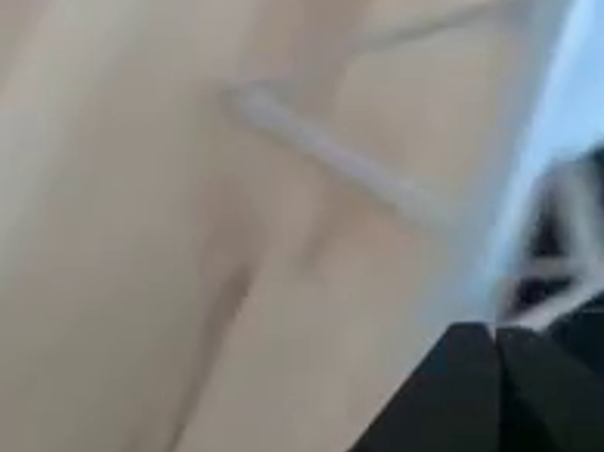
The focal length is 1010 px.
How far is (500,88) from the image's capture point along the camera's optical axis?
353mm

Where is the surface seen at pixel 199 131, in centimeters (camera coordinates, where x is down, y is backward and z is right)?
(-2.7, -29.5, -2.9)

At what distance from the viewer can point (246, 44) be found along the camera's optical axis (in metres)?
0.304

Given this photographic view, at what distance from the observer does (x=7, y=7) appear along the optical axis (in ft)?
0.885

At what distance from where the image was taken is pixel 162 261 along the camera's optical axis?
0.943ft

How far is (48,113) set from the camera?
10.76 inches

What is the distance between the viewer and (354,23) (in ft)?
1.063

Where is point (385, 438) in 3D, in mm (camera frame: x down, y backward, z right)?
(16, -78, 7)

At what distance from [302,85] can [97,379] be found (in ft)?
0.350

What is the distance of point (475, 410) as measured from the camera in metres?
0.083

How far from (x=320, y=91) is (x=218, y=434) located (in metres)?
0.109

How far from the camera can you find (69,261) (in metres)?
0.275

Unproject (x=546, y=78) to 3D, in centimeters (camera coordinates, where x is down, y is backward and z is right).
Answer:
(-2.4, -15.9, 4.0)

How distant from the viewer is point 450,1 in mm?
345
